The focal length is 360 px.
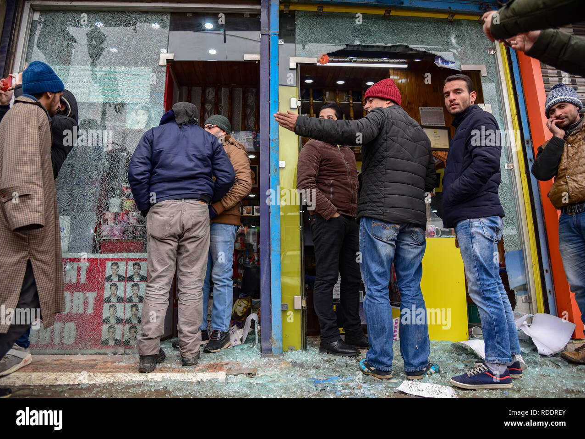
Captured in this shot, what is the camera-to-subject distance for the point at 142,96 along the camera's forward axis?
11.9ft

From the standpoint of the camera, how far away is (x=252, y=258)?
5.26 meters

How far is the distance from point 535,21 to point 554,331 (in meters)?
2.74

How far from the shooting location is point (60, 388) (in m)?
2.26

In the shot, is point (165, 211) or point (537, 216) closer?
point (165, 211)

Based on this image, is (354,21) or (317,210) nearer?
(317,210)

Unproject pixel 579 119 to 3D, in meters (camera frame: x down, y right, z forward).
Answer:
(-0.82, 2.35, 2.96)

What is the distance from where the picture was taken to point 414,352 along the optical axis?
2.45 meters

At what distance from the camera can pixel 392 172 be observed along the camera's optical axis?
248 centimetres

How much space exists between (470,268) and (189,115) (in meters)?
2.46

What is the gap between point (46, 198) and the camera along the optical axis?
2331mm

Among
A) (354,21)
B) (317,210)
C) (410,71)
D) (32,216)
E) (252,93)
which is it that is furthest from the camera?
(252,93)

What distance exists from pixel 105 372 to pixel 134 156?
63.1 inches

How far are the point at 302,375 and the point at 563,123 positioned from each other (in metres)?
2.91

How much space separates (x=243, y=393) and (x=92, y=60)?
11.6 ft

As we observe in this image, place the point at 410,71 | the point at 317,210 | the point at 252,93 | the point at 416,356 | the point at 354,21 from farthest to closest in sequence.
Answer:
the point at 252,93
the point at 410,71
the point at 354,21
the point at 317,210
the point at 416,356

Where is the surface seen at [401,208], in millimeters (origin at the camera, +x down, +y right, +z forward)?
(-76, 734, 2431)

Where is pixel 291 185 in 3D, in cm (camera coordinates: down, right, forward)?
(-32, -1, 346)

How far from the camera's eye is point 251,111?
5.98m

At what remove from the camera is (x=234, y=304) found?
4430 millimetres

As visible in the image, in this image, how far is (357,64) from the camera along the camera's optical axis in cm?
473

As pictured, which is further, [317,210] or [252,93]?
[252,93]

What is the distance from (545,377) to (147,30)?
15.3 feet
